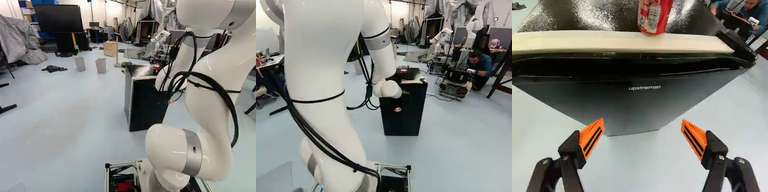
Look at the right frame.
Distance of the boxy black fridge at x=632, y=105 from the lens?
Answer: 29.3 cm
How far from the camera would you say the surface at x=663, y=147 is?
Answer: 81.6 cm
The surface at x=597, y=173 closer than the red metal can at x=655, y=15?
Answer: no
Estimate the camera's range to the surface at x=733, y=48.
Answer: 20.7 cm
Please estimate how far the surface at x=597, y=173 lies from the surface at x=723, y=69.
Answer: 93.2 cm
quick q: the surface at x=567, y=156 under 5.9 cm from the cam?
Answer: no
